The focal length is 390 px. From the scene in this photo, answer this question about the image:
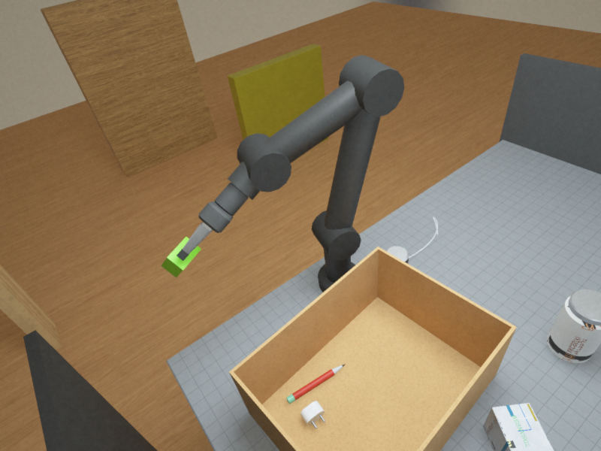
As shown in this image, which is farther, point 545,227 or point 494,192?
point 494,192

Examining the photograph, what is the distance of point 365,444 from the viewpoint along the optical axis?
70.7 cm

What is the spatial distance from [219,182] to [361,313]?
199.4cm

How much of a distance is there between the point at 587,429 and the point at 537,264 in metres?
0.39

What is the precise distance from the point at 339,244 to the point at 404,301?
0.645ft

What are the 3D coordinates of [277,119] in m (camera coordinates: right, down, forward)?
(-0.154, -0.708, 2.595)

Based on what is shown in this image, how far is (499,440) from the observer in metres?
0.64

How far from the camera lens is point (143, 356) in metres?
1.73

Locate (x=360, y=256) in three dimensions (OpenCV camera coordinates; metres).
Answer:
(0.164, 0.085, 1.059)

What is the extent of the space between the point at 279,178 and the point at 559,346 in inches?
25.41

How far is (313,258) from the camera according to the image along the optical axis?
205.5 cm

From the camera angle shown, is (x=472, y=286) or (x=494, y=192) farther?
(x=494, y=192)

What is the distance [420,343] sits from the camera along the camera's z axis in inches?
33.21

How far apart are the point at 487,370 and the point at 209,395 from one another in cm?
54.5

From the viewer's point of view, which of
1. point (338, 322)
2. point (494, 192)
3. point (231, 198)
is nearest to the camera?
point (231, 198)

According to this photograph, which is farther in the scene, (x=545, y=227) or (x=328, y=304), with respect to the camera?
(x=545, y=227)

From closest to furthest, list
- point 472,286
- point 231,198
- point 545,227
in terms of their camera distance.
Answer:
point 231,198 < point 472,286 < point 545,227

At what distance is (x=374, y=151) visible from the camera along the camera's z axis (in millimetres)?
2765

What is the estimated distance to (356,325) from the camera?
897 mm

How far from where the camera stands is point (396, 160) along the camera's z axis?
2.65 meters

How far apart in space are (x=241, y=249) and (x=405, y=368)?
4.872 ft

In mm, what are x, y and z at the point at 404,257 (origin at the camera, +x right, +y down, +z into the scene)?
(231, 71, 860)

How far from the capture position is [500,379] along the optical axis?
0.77 metres
